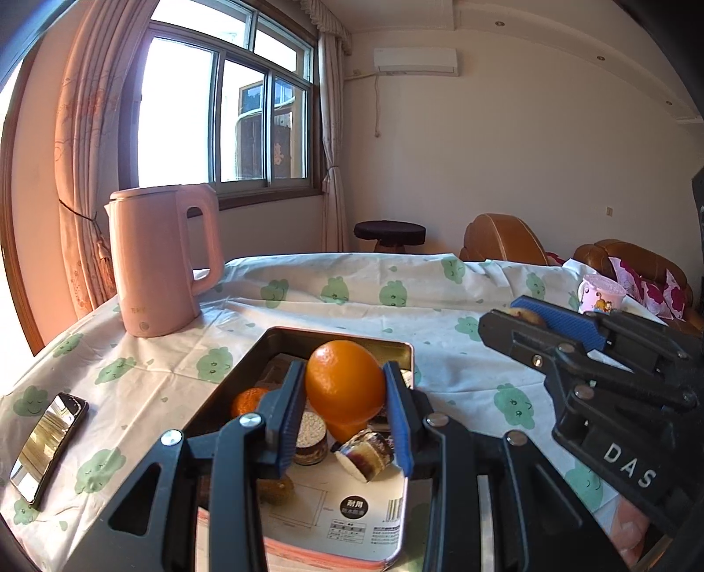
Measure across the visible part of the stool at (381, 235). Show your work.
Physical size ≈ 56.6 cm
Endpoints: (354, 234), (424, 238)
Size in the image = √((424 − 354)² + (238 − 234)²) = 70 px
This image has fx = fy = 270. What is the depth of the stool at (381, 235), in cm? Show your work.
Distance = focal length × physical size / size in the image = 270 × 56.6 / 70 = 218.3 cm
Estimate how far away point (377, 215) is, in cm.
250.7
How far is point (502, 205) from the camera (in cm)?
205.4
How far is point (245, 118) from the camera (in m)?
1.376
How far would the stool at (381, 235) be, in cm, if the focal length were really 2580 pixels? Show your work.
Distance = focal length × physical size / size in the image = 2580 × 56.6 / 70 = 2086.1 cm
